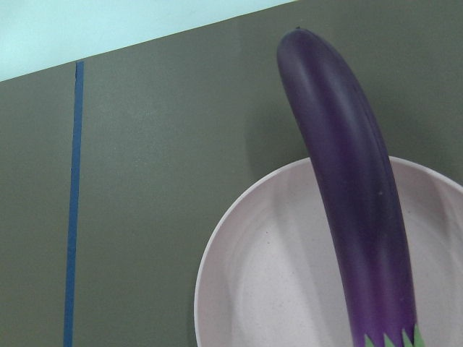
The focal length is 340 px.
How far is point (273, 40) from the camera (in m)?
0.279
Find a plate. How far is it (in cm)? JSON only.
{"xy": [269, 290], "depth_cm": 24.5}
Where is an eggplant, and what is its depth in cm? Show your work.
Location: (330, 106)
Endpoints: (321, 195), (393, 176)
Span in the image = √((393 - 321)² + (195 - 176)²) = 74 px
Real span ≈ 3.9 cm
Depth = focal length × real span / span in the image = 340 × 3.9 / 74 = 17.9 cm
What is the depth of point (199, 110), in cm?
29.3
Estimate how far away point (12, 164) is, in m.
0.361
